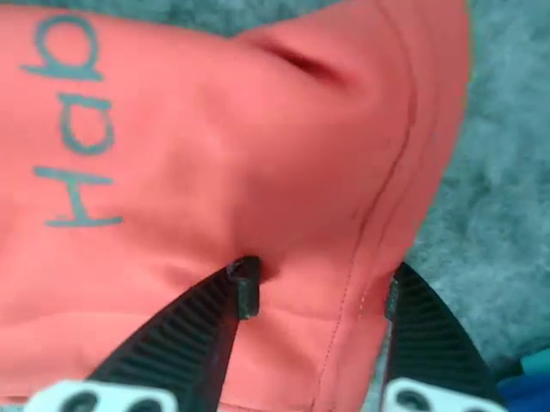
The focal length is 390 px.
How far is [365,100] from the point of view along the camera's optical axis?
0.09 metres

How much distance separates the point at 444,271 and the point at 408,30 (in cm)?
7.2

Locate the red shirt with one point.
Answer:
[215, 171]

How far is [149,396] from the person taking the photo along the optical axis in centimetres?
7.2

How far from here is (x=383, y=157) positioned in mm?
94

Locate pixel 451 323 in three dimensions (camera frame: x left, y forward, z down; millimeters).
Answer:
(-40, 94, 28)

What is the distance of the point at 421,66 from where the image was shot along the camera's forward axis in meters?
0.08

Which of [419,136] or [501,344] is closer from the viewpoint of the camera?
[419,136]

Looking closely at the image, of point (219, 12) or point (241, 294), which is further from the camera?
point (241, 294)

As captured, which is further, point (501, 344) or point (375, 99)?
point (501, 344)

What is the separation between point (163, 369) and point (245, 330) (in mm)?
49

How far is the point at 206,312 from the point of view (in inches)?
3.92

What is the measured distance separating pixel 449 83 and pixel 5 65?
0.324 ft

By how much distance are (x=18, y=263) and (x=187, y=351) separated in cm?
6.6

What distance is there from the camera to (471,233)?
0.360 ft

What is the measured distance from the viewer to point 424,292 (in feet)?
0.34

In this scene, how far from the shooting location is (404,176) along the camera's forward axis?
96 millimetres

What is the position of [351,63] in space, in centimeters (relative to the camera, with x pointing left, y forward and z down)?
(-1.4, 8.1, -3.0)
